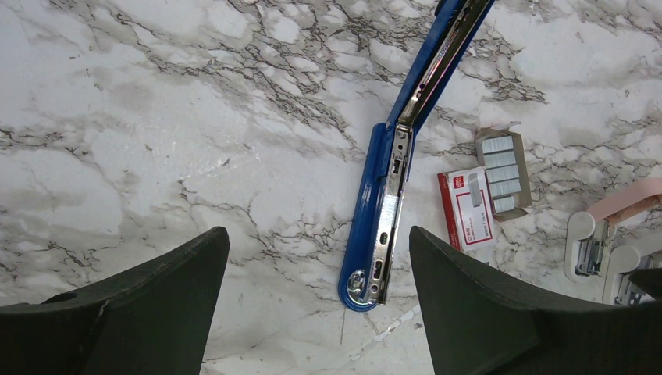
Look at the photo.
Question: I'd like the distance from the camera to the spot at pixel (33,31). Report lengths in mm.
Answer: 231 mm, roughly.

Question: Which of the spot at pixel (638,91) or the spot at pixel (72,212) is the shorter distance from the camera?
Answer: Closer: the spot at pixel (72,212)

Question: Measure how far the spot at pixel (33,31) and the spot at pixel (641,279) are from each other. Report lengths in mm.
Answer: Approximately 526 mm.

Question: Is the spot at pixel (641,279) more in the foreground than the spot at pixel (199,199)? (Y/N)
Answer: N

